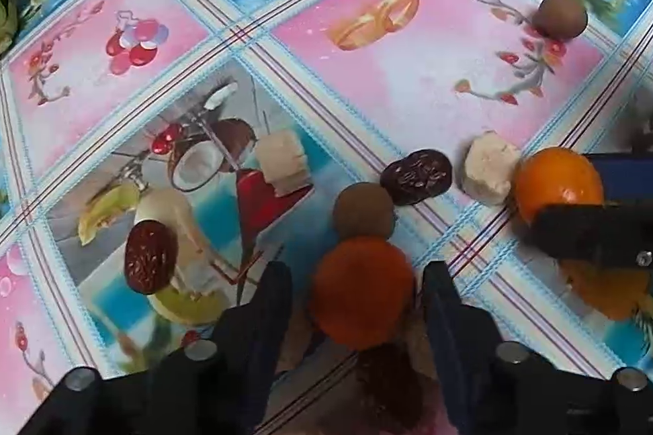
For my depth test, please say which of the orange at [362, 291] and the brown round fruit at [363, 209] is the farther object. brown round fruit
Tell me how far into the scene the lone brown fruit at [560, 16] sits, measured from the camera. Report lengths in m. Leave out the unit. 0.176
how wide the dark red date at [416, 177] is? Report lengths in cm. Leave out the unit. 1.7
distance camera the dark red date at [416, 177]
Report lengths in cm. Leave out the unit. 14.3
